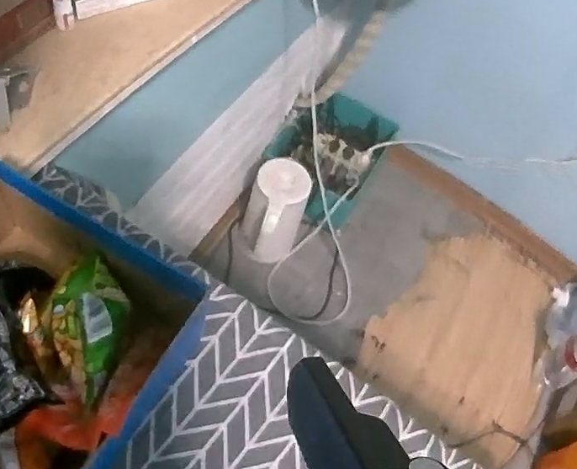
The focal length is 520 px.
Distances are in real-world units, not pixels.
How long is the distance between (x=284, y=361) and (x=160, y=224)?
588 millimetres

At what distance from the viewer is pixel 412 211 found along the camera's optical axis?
1466mm

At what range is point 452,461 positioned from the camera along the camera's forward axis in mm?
423

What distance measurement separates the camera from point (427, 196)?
1506 millimetres

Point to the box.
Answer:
(46,219)

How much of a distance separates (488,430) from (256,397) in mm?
987

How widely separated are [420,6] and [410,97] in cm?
27.0

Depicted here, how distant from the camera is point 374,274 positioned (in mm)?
1336

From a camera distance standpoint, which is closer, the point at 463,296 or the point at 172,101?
the point at 172,101

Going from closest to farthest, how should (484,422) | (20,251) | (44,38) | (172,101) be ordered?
(20,251) < (44,38) < (172,101) < (484,422)

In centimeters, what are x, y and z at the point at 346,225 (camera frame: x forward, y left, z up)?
(139.5, -15.6, 2.4)

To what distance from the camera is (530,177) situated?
1319mm

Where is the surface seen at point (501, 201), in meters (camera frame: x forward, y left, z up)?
(1.434, -0.633, 0.091)

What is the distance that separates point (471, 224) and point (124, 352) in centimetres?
132.3

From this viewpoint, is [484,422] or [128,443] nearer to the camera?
[128,443]

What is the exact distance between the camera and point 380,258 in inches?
53.73

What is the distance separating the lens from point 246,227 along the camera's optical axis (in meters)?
1.239

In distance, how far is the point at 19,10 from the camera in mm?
509
